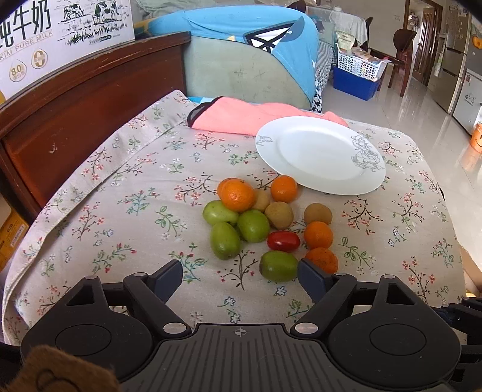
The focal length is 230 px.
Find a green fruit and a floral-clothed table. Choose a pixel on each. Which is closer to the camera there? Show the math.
Green fruit: pixel (279, 266), depth ≈ 18.1 cm
Floral-clothed table: pixel (120, 187), depth ≈ 28.1 cm
Compare the depths: 18.1 < 28.1
Closer to the camera: green fruit
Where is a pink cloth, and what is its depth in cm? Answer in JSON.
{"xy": [241, 119], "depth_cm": 36.4}
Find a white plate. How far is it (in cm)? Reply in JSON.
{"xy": [319, 157], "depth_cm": 31.5}
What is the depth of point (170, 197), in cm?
26.3
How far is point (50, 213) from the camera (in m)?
0.22
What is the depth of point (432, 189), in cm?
28.4
